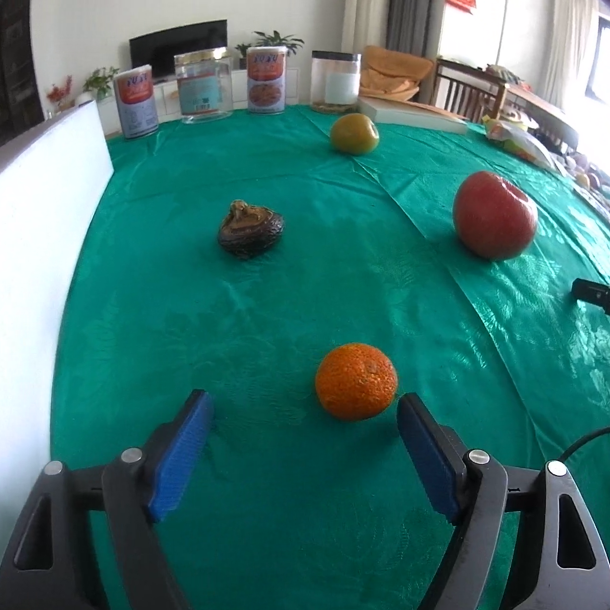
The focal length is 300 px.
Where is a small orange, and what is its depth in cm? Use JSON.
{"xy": [356, 382], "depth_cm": 10.3}
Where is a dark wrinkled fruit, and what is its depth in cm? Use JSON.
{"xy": [251, 229], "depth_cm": 15.9}
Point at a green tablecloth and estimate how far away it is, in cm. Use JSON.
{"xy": [259, 312], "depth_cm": 15.1}
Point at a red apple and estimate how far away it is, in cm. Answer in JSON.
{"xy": [495, 215], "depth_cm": 15.6}
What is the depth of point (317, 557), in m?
0.083
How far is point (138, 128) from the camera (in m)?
0.339
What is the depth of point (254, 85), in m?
0.354
